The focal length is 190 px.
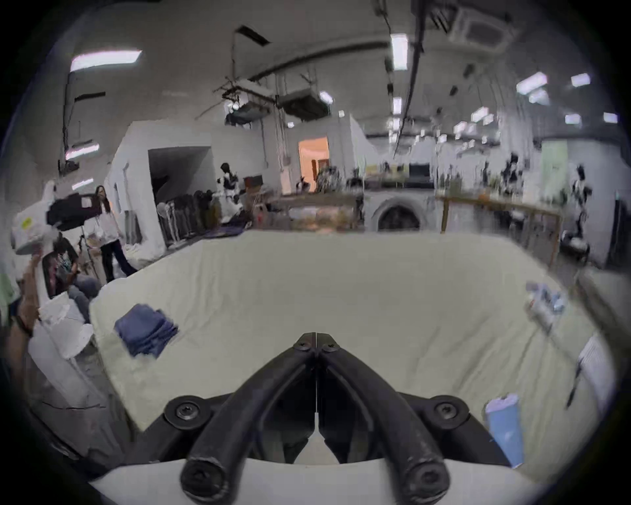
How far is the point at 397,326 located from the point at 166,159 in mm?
6225

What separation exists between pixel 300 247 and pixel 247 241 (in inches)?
14.54

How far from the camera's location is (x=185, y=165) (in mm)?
4605

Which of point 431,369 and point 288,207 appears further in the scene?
point 288,207

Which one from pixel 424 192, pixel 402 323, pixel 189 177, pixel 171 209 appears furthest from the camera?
pixel 189 177

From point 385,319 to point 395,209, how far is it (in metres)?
1.227

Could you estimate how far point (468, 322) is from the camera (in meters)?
0.324

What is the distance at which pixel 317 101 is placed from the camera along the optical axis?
4.376 meters

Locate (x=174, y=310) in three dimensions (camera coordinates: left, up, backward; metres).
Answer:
(0.456, -0.186, -0.472)

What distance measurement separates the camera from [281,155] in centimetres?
585.7

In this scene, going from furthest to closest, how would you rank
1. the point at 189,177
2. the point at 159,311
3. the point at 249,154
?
the point at 249,154 > the point at 189,177 > the point at 159,311

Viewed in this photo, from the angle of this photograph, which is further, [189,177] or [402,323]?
[189,177]

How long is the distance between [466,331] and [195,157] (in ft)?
21.169

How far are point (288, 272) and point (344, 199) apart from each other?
1170 mm

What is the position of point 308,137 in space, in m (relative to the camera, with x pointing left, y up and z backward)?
(0.238, 4.113, -5.855)

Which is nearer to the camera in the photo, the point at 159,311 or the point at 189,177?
the point at 159,311

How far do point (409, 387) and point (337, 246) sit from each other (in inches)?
26.97

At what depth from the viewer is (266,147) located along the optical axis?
18.870 feet

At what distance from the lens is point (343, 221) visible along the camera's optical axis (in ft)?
6.195

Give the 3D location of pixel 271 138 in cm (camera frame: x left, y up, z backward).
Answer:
(150.1, 393.7, -557.6)

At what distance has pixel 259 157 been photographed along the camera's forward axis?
19.158ft

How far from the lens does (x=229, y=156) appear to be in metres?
4.772

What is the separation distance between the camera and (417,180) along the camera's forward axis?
1244mm
